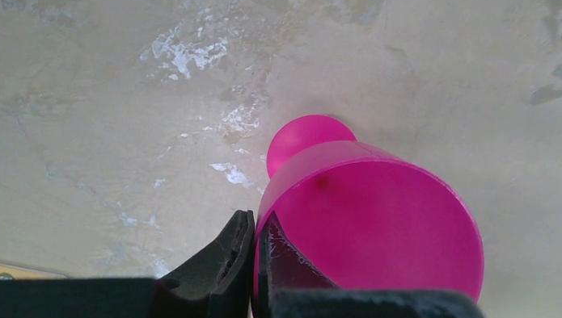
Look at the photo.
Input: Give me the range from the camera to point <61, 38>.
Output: 12.3 inches
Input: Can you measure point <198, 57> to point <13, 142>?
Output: 7.9 inches
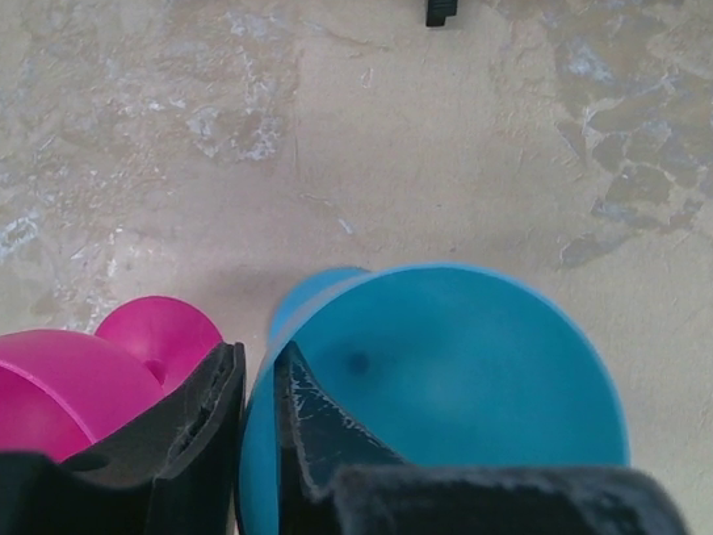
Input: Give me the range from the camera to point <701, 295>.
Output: 11.5 inches
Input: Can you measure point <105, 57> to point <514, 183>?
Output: 8.4 inches
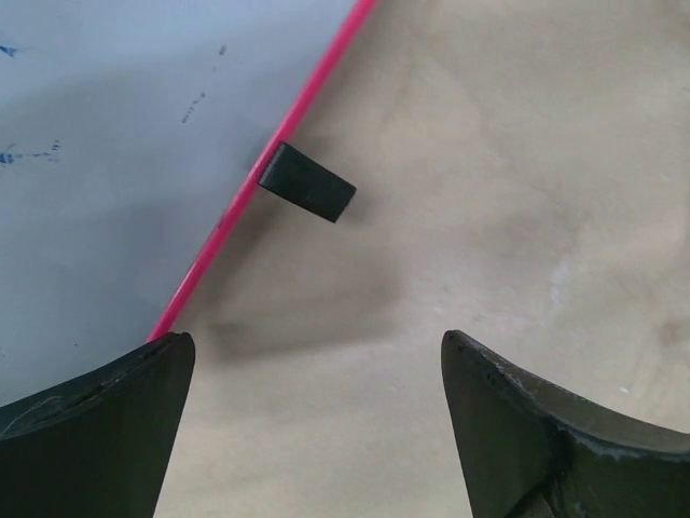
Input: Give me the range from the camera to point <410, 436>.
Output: 7.6 inches
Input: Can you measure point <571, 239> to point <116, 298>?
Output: 6.8 inches
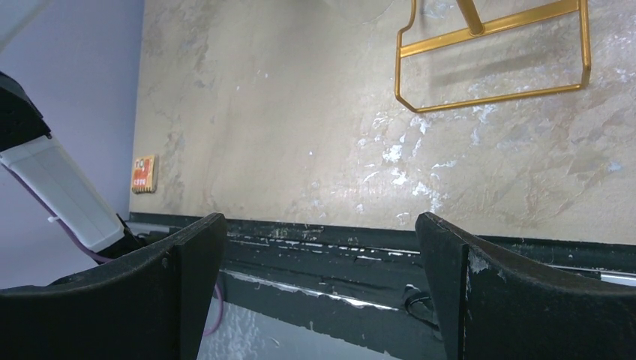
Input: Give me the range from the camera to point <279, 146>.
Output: 19.3 inches
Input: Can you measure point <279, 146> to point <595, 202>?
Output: 14.8 inches
